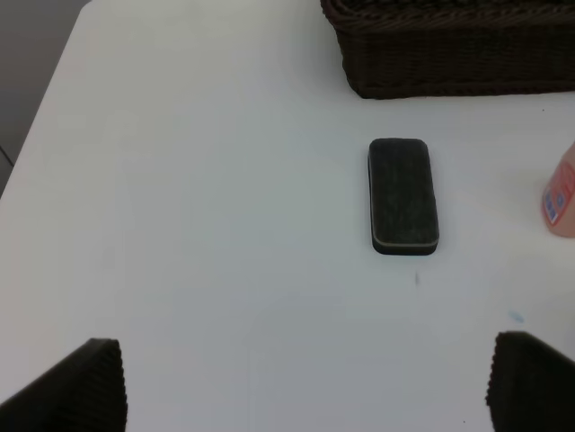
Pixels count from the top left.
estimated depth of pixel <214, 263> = 426 millimetres.
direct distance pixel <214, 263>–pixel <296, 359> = 101 millimetres.
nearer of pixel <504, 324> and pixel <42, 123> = Pixel <504, 324>.
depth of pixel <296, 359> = 380 millimetres.
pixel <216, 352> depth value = 385 millimetres.
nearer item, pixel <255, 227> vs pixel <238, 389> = Pixel <238, 389>.
